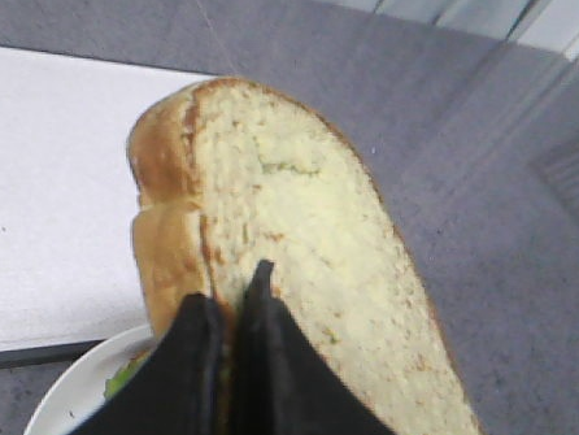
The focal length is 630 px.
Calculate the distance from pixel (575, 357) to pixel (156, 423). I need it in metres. 0.501
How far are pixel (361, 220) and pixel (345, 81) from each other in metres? 0.488
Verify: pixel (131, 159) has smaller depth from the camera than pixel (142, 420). No
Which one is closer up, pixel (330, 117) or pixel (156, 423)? pixel (156, 423)
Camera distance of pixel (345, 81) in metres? 0.648
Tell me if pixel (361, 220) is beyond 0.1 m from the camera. Yes
